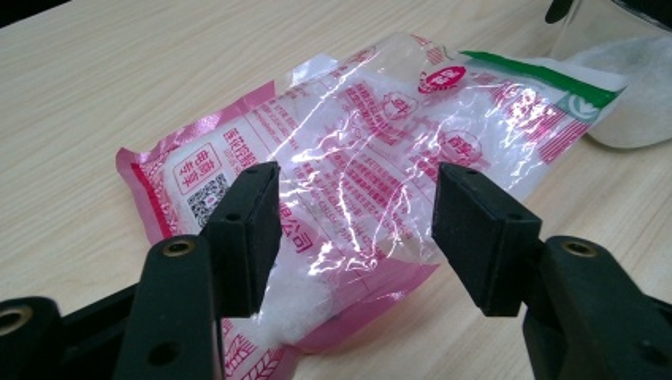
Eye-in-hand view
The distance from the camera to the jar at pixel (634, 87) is 15.8 cm.
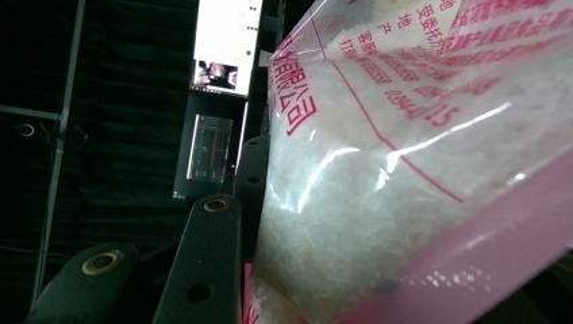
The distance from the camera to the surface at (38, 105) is 176.9 cm.
